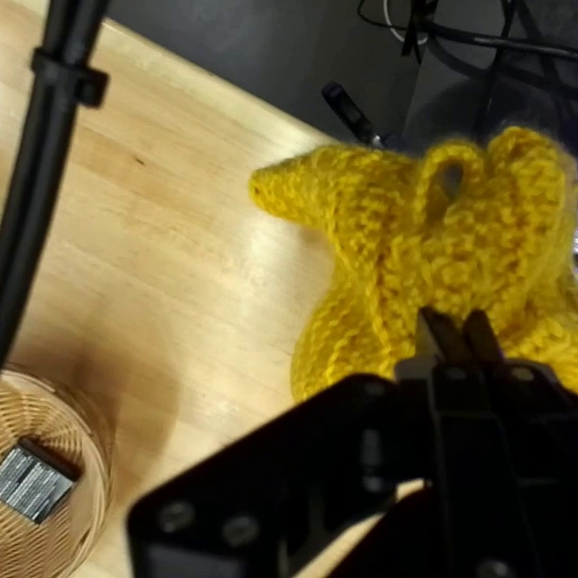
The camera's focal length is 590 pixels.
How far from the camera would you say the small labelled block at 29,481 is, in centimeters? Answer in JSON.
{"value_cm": 38.3}
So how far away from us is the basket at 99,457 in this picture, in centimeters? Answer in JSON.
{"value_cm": 34.4}
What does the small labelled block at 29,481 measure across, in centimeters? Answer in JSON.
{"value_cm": 4.6}
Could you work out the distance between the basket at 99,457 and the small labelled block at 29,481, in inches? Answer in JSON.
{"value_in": 3.1}
